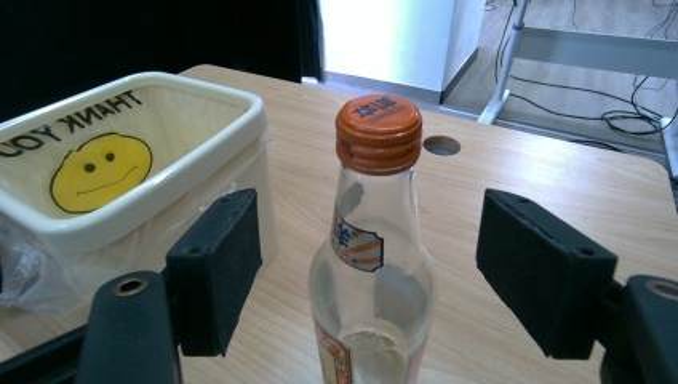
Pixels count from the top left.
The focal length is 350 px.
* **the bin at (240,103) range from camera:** 26.5 centimeters.
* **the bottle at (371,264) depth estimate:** 13.2 centimeters.
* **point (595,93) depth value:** 187.4 centimeters.
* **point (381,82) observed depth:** 196.0 centimeters.
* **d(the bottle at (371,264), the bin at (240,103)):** 18.6 centimeters.
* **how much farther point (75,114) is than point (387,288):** 14.0 centimeters.
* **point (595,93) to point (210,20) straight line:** 201.4 centimeters.
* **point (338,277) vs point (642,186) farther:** Point (642,186).
